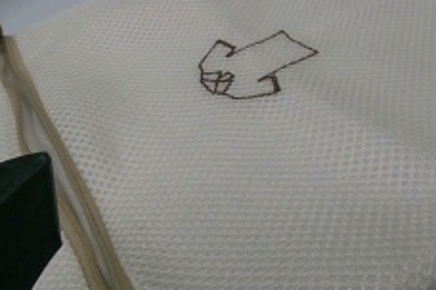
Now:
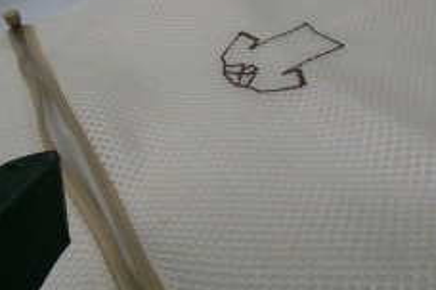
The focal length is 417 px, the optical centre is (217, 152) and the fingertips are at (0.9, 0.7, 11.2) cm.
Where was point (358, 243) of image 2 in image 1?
[325, 244]
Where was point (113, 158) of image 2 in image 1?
[90, 166]
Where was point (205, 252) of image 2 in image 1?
[177, 256]
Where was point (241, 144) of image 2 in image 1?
[216, 150]
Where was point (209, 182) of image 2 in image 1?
[183, 188]
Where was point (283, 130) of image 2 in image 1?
[257, 136]
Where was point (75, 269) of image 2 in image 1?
[51, 275]
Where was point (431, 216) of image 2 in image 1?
[396, 217]
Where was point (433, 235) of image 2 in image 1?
[396, 236]
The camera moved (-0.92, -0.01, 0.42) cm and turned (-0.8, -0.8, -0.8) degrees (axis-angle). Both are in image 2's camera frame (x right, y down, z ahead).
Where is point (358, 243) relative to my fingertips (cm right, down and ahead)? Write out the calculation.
In image 1: (325, 244)
Lens distortion: small
Without the rotation = (325, 244) rotated by (0.8, 0.8, 0.8) degrees = (330, 240)
Parallax in x = 330 − 358 = -28 px
Pixels from centre = 330 − 217 = 113 px
Depth = (focal length × move right − pixels from centre × move ahead) / parallax = (417 × (-0.92) − 113 × 0.42) / (-28) = (-383.64 − 47.46) / (-28) = -431.1 / (-28) = 15.4 cm
Right of the camera = (x − centre x) × depth / focal length = (358 − 217) × 15.4 / 417 = 5.2 cm
Down from the camera = (y − centre y) × depth / focal length = (243 − 152) × 15.4 / 417 = 3.4 cm
Offset = (right, down, depth) − fingertips = (5.2, 3.4, 15.4) − (0.9, 0.7, 11.2) = (4.3, 2.7, 4.2) cm
Would closing now pinch that exact spot? no
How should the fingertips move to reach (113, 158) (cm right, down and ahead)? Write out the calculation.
In image 1: (90, 166)
Lens distortion: small
Without the rotation = (90, 166) rotated by (0.8, 0.8, 0.8) degrees = (96, 158)
Parallax in x = 96 − 113 = -17 px
Pixels from centre = 96 − 217 = -121 px
Depth = (focal length × move right − pixels from centre × move ahead) / parallax = (417 × (-0.92) − (-121) × 0.42) / (-17) = (-383.64 − (-50.82)) / (-17) = -332.82 / (-17) = 19.6 cm
Right of the camera = (x − centre x) × depth / focal length = (113 − 217) × 19.6 / 417 = -4.9 cm
Down from the camera = (y − centre y) × depth / focal length = (158 − 152) × 19.6 / 417 = 0.3 cm
Offset = (right, down, depth) − fingertips = (-4.9, 0.3, 19.6) − (0.9, 0.7, 11.2) = (-5.8, -0.4, 8.4) cm
Would closing now pinch that exact spot? no
